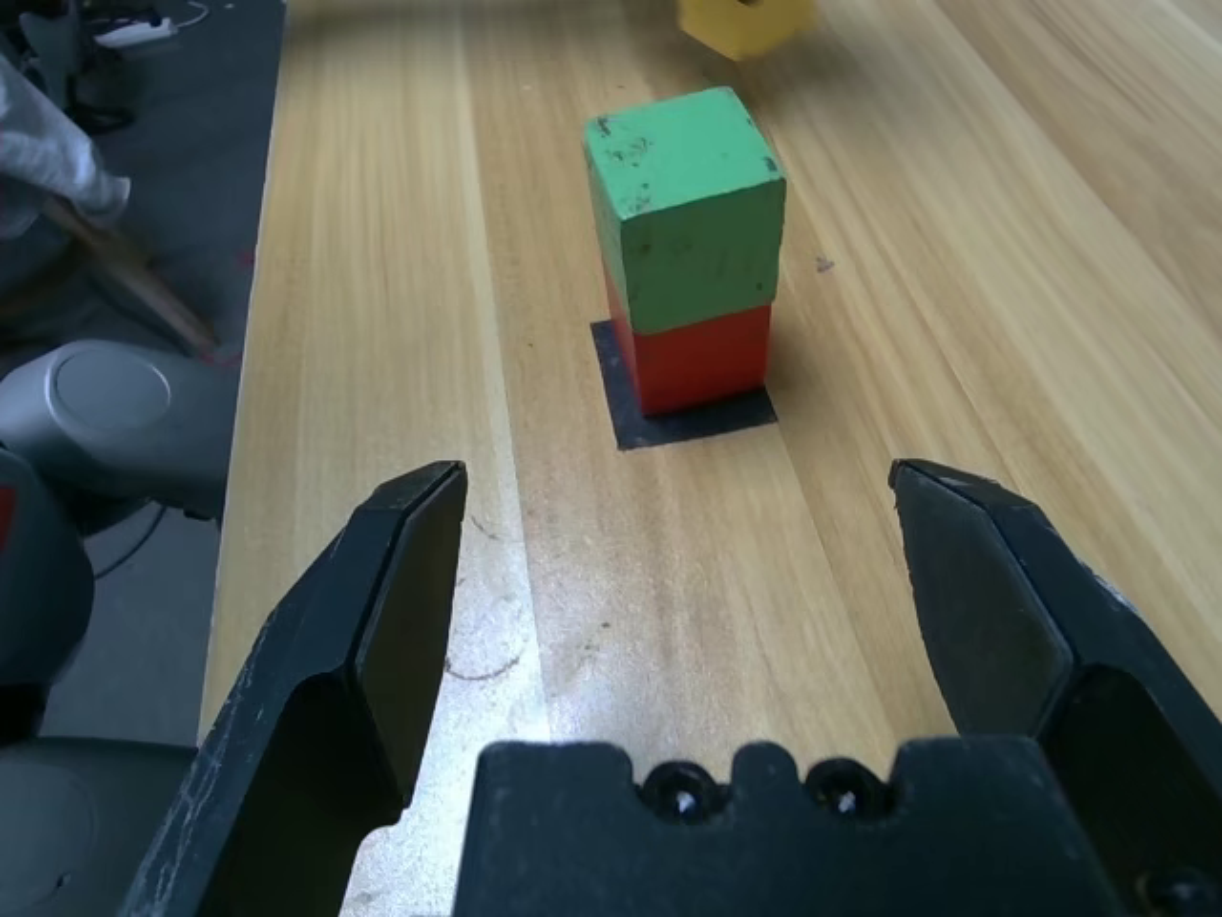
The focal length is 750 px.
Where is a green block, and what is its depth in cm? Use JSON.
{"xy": [684, 172], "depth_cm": 17.8}
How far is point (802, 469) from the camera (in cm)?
21.9
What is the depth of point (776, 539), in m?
0.207
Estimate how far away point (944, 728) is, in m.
0.174
